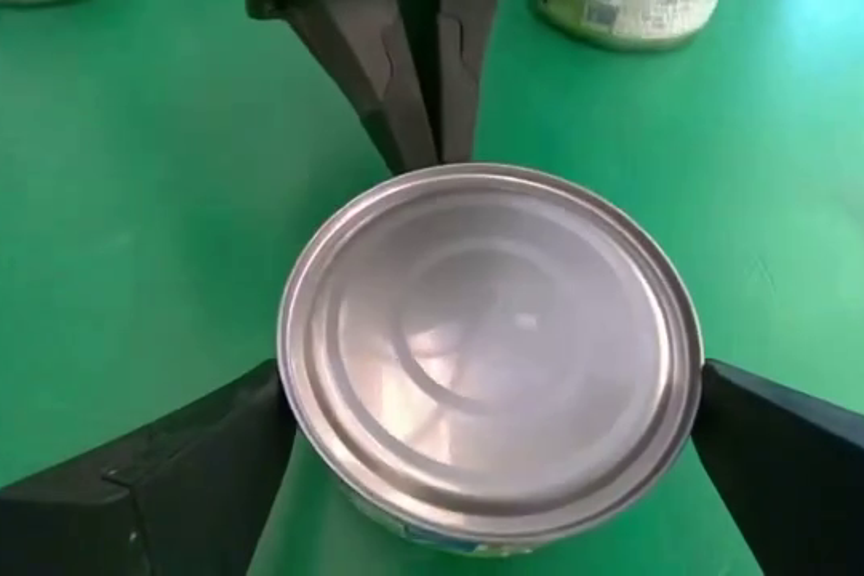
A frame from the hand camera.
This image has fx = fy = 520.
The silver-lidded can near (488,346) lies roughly 1.1 centimetres from the fingertips.
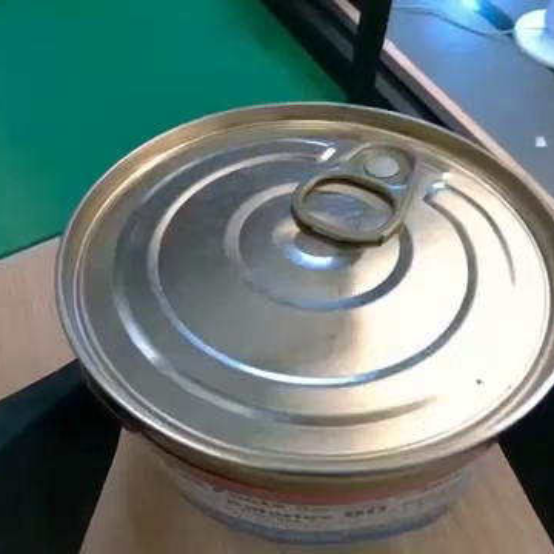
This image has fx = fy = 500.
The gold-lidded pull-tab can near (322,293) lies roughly 3.1 centimetres from the fingertips.
